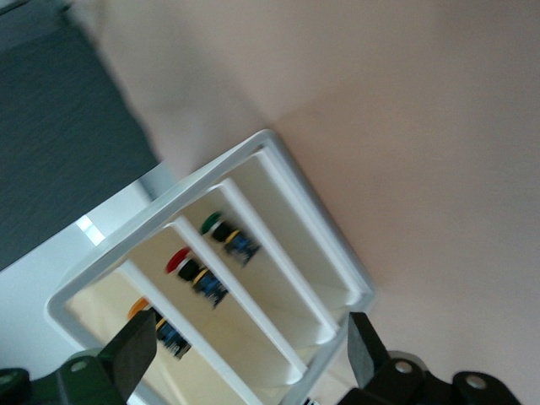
What's the approach-axis offset to the green-capped button located at column 213, row 223 from the fingertips? In mm, please. Answer: 274
how far is the green-capped button located at column 213, row 223 off the gripper centerline, left or right? In mm, please. Use signs: + is right. Answer: -70
Up or down in my own frame, to aim at the green-capped button located at column 213, row 223? Answer: up
